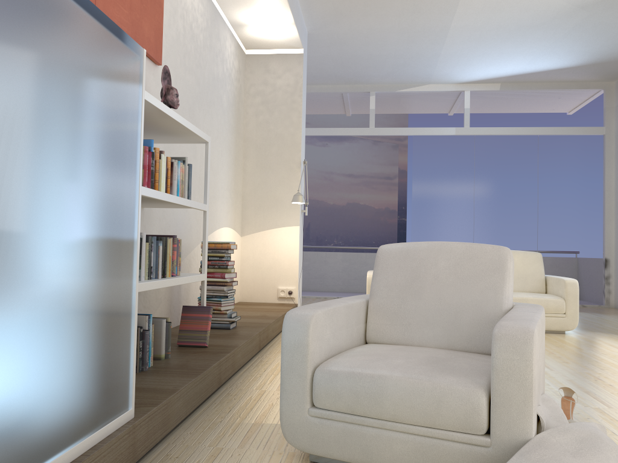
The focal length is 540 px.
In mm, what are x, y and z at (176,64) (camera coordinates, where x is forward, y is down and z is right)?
(4237, -1326, -1049)

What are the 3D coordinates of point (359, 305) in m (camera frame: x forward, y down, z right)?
(2.48, 0.35, 0.24)

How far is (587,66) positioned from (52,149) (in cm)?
824

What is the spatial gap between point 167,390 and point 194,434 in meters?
0.23

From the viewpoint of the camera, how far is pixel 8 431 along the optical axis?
1.30 m

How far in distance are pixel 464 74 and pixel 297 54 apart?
10.4ft

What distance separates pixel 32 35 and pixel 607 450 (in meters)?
2.04

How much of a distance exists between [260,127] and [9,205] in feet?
17.5

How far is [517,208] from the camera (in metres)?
8.63

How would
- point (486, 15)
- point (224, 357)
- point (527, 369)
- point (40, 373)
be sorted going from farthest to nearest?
point (486, 15)
point (224, 357)
point (527, 369)
point (40, 373)

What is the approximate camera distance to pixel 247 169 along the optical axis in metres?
6.49

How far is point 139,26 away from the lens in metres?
3.47

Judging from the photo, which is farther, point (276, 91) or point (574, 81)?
point (574, 81)

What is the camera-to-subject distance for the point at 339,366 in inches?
79.0

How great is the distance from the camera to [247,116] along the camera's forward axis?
651cm

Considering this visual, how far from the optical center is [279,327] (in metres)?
5.09

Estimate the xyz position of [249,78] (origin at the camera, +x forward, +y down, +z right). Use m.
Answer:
(6.53, -1.87, -0.73)

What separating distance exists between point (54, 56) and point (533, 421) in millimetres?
1776

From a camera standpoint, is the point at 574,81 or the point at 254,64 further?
the point at 574,81

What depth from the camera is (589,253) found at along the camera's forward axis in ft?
27.8

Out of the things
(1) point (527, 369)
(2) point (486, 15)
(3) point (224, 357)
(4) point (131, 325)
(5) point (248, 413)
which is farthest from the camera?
(2) point (486, 15)

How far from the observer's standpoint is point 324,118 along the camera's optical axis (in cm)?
1496
